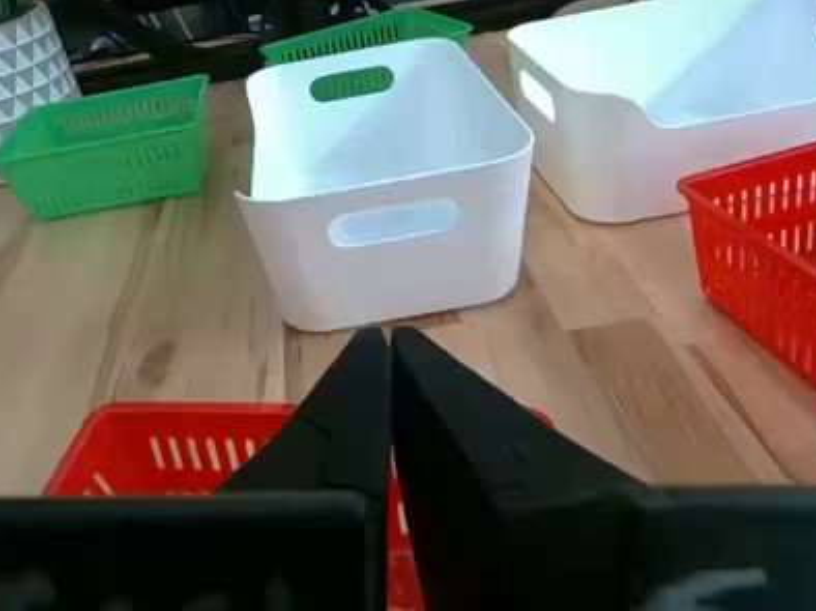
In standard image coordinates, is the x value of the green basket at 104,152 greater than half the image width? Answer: no
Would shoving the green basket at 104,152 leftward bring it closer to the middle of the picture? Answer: no
